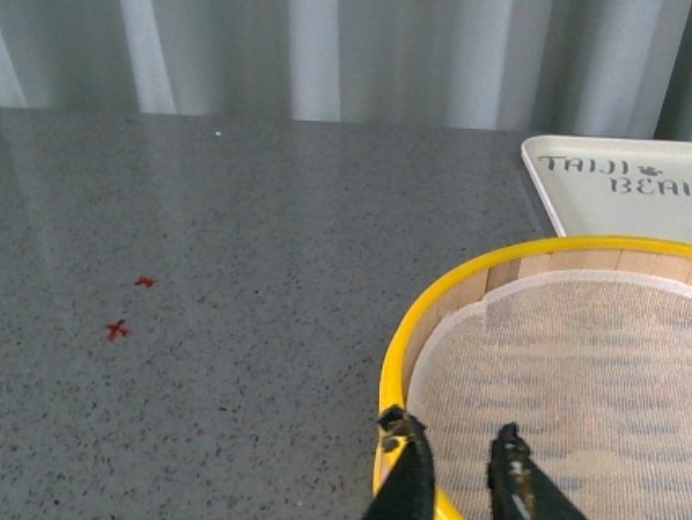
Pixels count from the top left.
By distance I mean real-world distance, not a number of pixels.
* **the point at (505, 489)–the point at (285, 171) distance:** 49.1cm.
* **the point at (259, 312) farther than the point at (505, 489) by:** 29.1cm.
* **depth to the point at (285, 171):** 55.7cm.
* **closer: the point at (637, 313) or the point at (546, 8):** The point at (637, 313).
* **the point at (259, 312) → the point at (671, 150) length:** 44.8cm.
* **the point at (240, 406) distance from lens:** 30.4cm.
